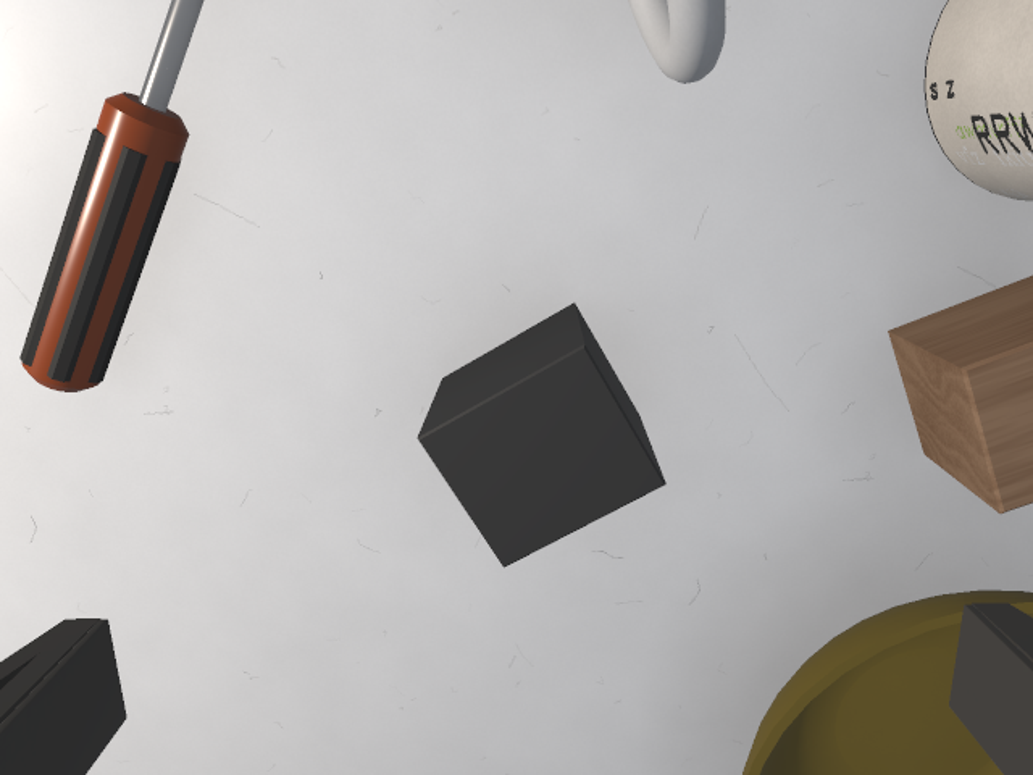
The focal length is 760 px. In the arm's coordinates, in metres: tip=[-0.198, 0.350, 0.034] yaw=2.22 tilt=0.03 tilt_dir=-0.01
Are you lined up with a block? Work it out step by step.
Block: pixel (539, 438)
Going straight down, the gripper lands at: (535, 421)
Gap right in the picture ≈ 0.001 m
Gap up in the picture ≈ -0.004 m
Picture right, in the arm's axes = (cos(yaw), sin(yaw)) = (cos(2.22), sin(2.22)) = (-0.605, 0.797)
Picture up, in the arm's axes = (-sin(yaw), cos(yaw)) = (-0.797, -0.605)
Move = gap right × picture right + gap up × picture up = 0.001 × (-0.605, 0.797) + (-0.004) × (-0.797, -0.605) = (0.003, 0.003) m
Goal = tip + move = (-0.198, 0.350) + (0.003, 0.003) = (-0.195, 0.353) m
Length of the move = √(0.003² + 0.003²) = 0.004 m
Lined up (within 0.02 m)? 0.004 < 0.02, so yes
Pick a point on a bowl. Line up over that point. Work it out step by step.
Bowl: pixel (878, 698)
Going straight down, the gripper lands at: (535, 421)
Gap right in the picture ≈ 0.106 m
Gap up in the picture ≈ -0.110 m
Picture right, in the arm's axes = (cos(yaw), sin(yaw)) = (cos(2.22), sin(2.22)) = (-0.605, 0.797)
Picture up, in the arm's axes = (-sin(yaw), cos(yaw)) = (-0.797, -0.605)
Move = gap right × picture right + gap up × picture up = 0.106 × (-0.605, 0.797) + (-0.110) × (-0.797, -0.605) = (0.024, 0.151) m
Goal = tip + move = (-0.198, 0.350) + (0.024, 0.151) = (-0.174, 0.501) m
Length of the move = √(0.024² + 0.151²) = 0.153 m
Lined up already (within 0.02 m)? 0.153 ≥ 0.02, so no
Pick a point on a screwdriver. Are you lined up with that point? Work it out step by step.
Screwdriver: pixel (110, 222)
Going straight down, the gripper lands at: (535, 421)
Gap right in the picture ≈ -0.104 m
Gap up in the picture ≈ 0.044 m
Picture right, in the arm's axes = (cos(yaw), sin(yaw)) = (cos(2.22), sin(2.22)) = (-0.605, 0.797)
Picture up, in the arm's axes = (-sin(yaw), cos(yaw)) = (-0.797, -0.605)
Move = gap right × picture right + gap up × picture up = -0.104 × (-0.605, 0.797) + 0.044 × (-0.797, -0.605) = (0.028, -0.110) m
Goal = tip + move = (-0.198, 0.350) + (0.028, -0.110) = (-0.170, 0.240) m
Length of the move = √(0.028² + (-0.110)²) = 0.114 m
Lined up (within 0.02 m)? 0.114 ≥ 0.02, so no
